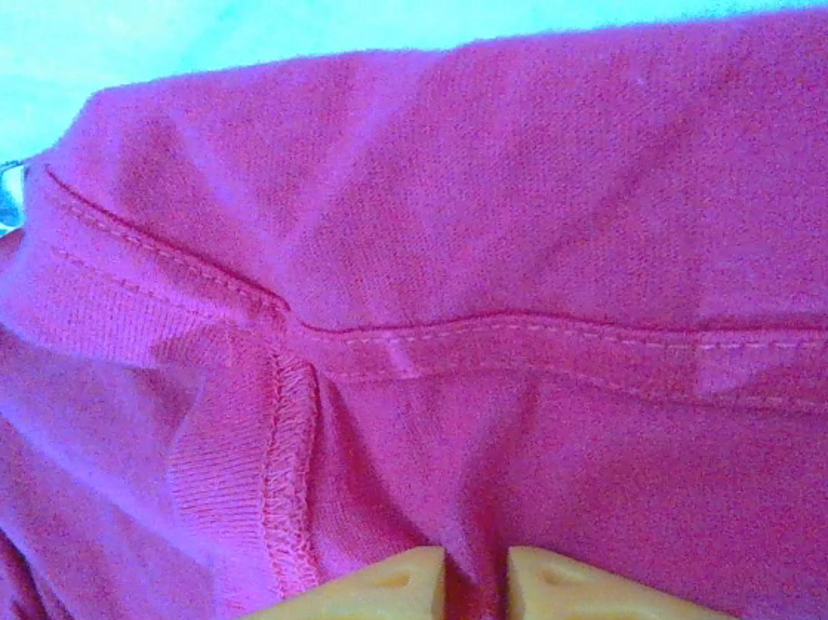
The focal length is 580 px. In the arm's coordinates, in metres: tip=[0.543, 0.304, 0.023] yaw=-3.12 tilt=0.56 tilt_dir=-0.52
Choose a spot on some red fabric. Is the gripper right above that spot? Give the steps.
Red fabric: at (594, 296)
Where the gripper would land: (476, 576)
Offset right in the picture ≈ 0.018 m
Offset up in the picture ≈ 0.045 m
Picture right, in the arm's axes = (cos(yaw), sin(yaw)) = (cos(-3.12), sin(-3.12)) = (-1.000, -0.022)
Picture up, in the arm's axes = (-sin(yaw), cos(yaw)) = (0.022, -1.000)
Move = offset right × picture right + offset up × picture up = 0.018 × (-1.000, -0.022) + 0.045 × (0.022, -1.000) = (-0.017, -0.045) m
New position = tip + move = (0.543, 0.304) + (-0.017, -0.045) = (0.526, 0.259) m
Length of the move = √((-0.017)² + (-0.045)²) = 0.048 m
Lined up (within 0.02 m)? 0.048 ≥ 0.02, so no
